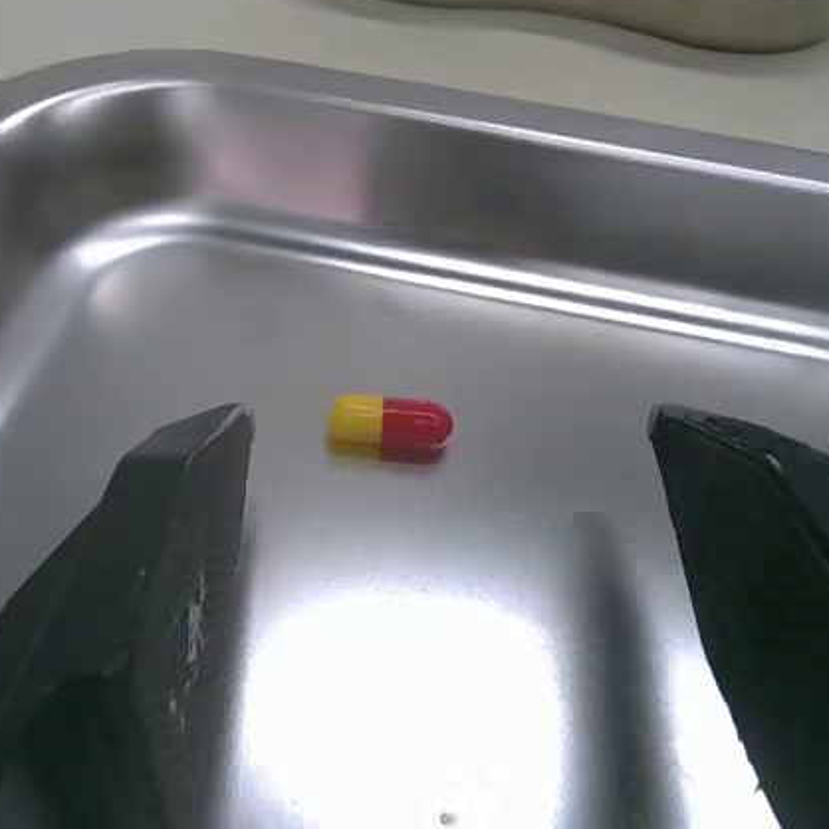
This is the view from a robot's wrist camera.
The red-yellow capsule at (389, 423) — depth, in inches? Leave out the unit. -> 4.6
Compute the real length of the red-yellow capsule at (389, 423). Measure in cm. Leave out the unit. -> 1.8
